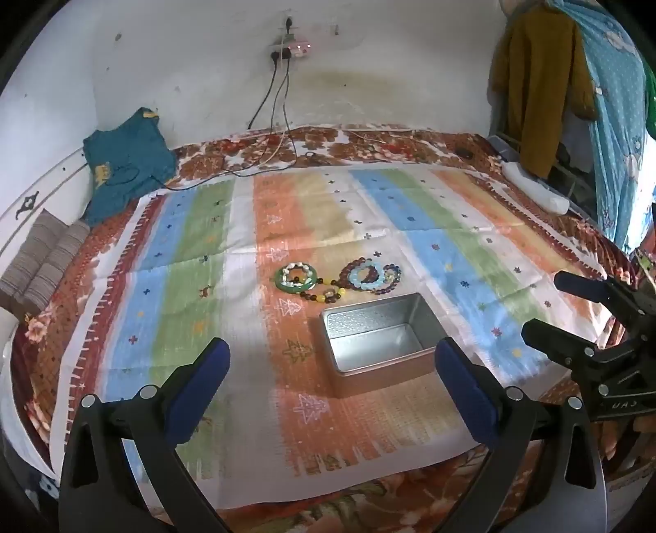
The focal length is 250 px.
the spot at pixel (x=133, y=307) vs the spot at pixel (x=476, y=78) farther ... the spot at pixel (x=476, y=78)
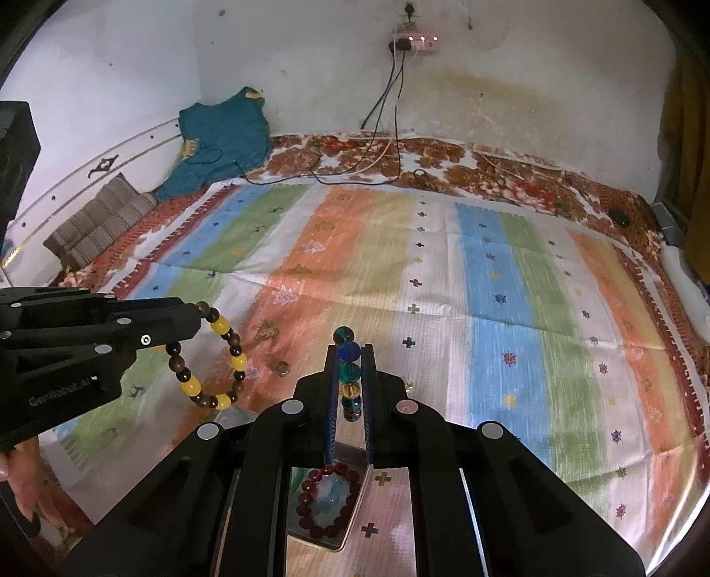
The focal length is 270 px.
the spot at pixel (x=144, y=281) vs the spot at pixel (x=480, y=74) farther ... the spot at pixel (x=480, y=74)
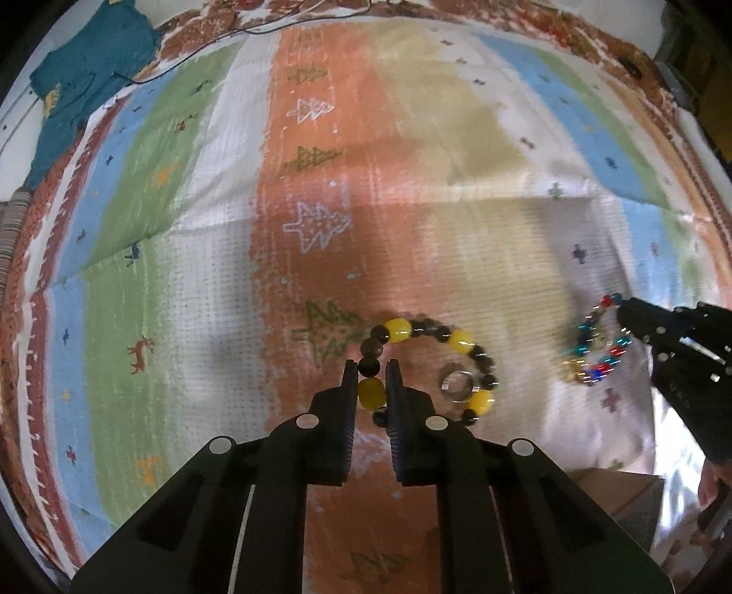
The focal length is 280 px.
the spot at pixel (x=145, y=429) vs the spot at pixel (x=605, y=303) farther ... the spot at pixel (x=605, y=303)
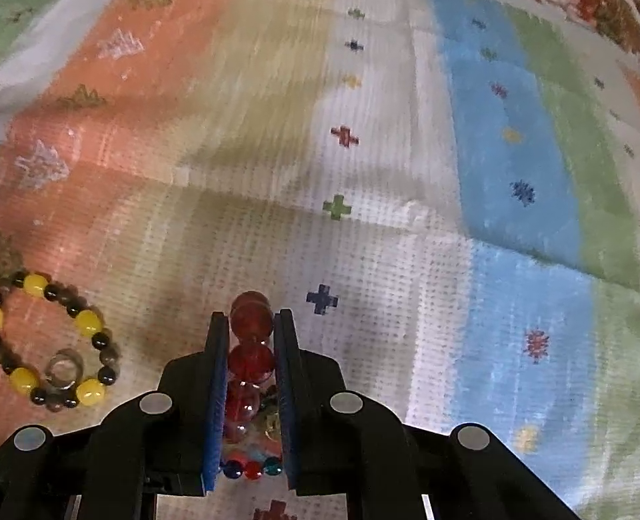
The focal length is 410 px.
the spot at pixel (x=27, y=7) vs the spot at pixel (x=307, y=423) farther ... the spot at pixel (x=27, y=7)
